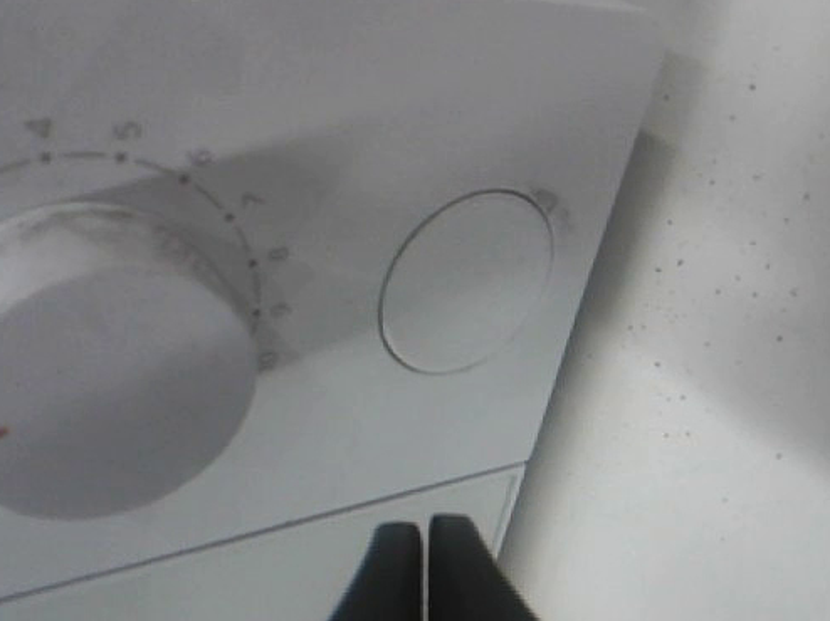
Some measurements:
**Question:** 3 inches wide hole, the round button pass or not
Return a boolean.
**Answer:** true

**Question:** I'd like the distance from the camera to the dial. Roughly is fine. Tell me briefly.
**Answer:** Seen from the camera, the dial lies at a depth of 4 inches.

